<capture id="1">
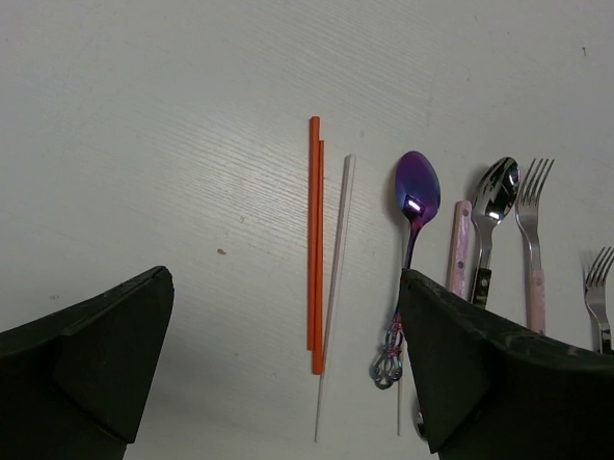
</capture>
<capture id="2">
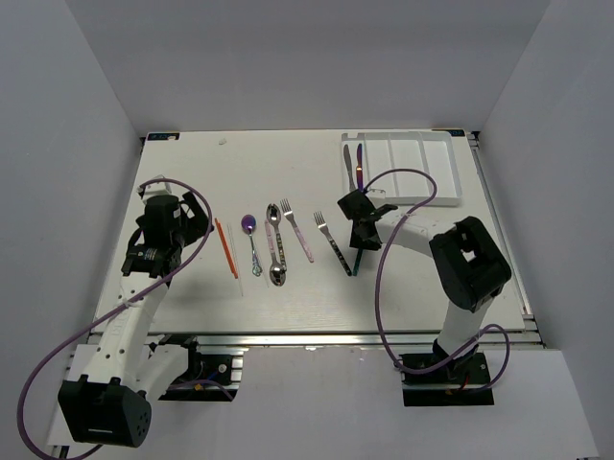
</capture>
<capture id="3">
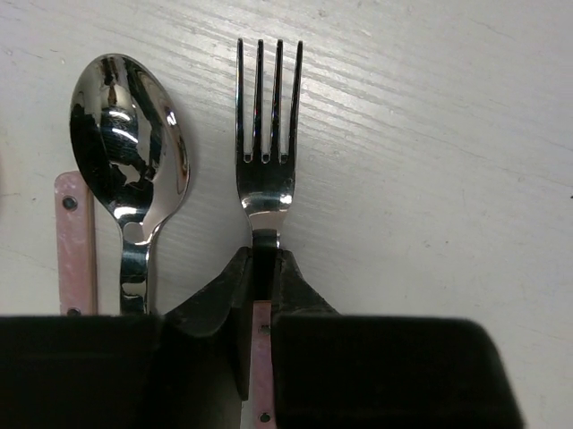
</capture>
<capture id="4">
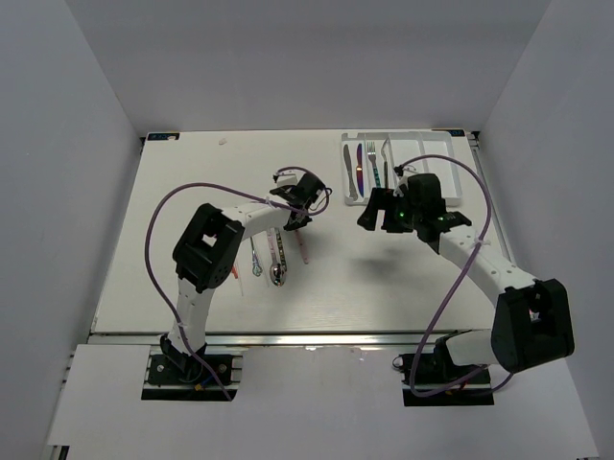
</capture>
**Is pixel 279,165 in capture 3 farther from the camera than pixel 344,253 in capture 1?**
No

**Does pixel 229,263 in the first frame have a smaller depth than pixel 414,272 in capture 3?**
No

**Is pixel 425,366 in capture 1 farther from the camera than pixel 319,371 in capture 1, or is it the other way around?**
Pixel 319,371 in capture 1

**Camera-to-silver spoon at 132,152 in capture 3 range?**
11.5 cm

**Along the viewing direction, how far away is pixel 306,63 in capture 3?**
13.3 cm

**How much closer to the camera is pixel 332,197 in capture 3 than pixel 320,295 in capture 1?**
18.0 cm

